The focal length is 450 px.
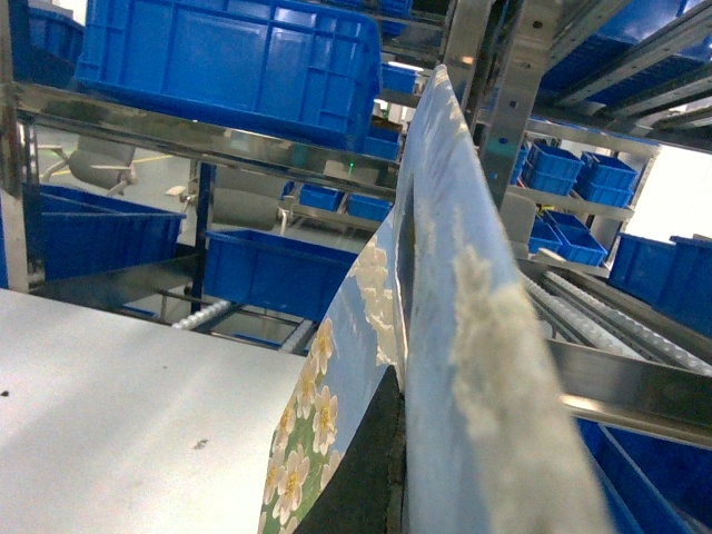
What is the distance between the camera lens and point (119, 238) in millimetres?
1150

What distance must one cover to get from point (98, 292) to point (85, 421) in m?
0.539

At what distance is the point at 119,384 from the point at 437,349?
65.3 centimetres

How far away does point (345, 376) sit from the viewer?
0.415 ft

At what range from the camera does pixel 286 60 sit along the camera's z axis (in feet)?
2.062

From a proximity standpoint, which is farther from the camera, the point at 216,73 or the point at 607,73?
the point at 607,73

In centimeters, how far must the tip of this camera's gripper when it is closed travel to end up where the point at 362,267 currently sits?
4.3

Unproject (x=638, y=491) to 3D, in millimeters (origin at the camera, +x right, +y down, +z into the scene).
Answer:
(669, 506, 1046)

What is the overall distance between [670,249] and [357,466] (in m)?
1.391

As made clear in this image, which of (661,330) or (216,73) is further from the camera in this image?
(661,330)

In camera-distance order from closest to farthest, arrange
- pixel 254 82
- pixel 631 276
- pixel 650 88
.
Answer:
1. pixel 254 82
2. pixel 650 88
3. pixel 631 276

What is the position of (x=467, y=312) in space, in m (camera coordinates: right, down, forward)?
(0.016, 0.005, 0.066)

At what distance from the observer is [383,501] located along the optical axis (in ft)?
0.206

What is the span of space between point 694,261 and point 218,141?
1.139 meters

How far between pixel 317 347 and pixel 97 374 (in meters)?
0.596

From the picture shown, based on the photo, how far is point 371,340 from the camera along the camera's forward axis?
4.48 inches

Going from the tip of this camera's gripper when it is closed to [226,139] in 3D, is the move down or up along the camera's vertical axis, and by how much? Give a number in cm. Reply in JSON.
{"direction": "up", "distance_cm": 22.8}

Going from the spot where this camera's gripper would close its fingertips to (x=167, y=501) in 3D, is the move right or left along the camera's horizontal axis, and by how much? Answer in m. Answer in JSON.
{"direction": "left", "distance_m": 0.202}

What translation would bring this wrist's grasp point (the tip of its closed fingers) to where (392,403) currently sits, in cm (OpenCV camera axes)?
(-0.2, 0.1, -1.8)

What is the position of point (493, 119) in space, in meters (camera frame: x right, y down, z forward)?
(0.193, -0.226, 0.628)

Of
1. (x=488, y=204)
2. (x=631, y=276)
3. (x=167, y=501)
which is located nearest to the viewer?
(x=488, y=204)

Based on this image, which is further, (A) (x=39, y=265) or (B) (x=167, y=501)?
(A) (x=39, y=265)

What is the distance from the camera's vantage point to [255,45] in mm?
628

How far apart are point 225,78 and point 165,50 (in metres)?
0.094

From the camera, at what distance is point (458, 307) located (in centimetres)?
6.9

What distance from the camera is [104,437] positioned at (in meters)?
0.518

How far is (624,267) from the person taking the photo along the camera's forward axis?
4.503 feet
